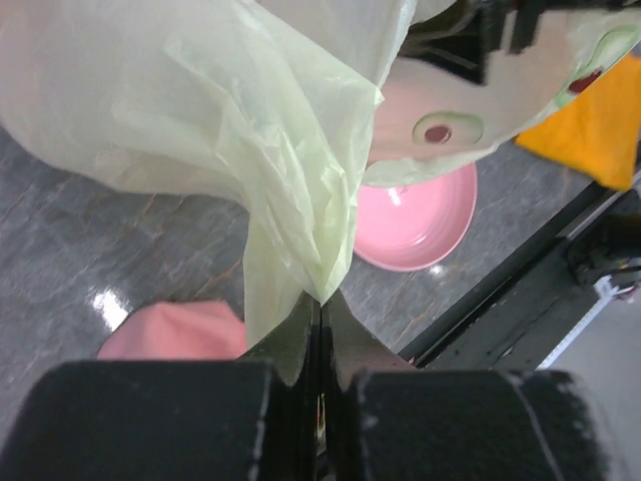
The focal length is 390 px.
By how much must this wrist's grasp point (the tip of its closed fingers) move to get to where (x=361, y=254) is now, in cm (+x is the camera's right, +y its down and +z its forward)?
(3.6, -0.7, 24.5)

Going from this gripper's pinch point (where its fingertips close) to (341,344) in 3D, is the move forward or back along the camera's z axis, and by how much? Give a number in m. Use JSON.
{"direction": "back", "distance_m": 0.062}

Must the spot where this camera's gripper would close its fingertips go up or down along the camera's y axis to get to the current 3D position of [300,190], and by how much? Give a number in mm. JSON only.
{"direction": "up", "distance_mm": 36}

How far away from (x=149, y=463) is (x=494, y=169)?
0.542m

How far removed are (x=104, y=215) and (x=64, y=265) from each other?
5.0 cm

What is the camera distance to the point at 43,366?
30.9cm

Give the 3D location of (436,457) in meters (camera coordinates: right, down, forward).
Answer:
(0.008, 0.016, 0.029)

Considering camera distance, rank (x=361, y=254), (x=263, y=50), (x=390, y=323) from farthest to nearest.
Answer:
(x=390, y=323) → (x=361, y=254) → (x=263, y=50)

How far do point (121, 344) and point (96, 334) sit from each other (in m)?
0.048

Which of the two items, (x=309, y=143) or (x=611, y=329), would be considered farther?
(x=611, y=329)

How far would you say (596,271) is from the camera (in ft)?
1.847

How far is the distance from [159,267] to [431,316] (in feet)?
0.985

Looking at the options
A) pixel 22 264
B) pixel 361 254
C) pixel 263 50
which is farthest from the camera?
pixel 361 254

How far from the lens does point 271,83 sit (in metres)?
0.142

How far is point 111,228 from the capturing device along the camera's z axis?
0.331 meters

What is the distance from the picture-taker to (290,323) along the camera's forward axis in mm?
101

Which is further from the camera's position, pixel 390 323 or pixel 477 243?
pixel 477 243

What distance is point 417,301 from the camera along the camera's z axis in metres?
0.453

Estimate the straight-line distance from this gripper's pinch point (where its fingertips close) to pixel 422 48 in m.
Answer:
0.196

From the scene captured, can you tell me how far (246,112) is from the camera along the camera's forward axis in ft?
0.469

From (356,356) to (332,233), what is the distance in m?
0.062

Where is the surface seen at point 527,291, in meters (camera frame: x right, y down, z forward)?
(0.269, 0.066, 0.522)

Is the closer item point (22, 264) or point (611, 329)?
point (22, 264)

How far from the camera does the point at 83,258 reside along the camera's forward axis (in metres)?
0.322

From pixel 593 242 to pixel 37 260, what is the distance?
668 millimetres

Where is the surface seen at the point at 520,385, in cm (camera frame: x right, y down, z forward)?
(1.6, 1.2, 3.2)

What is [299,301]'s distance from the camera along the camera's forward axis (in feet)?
0.393
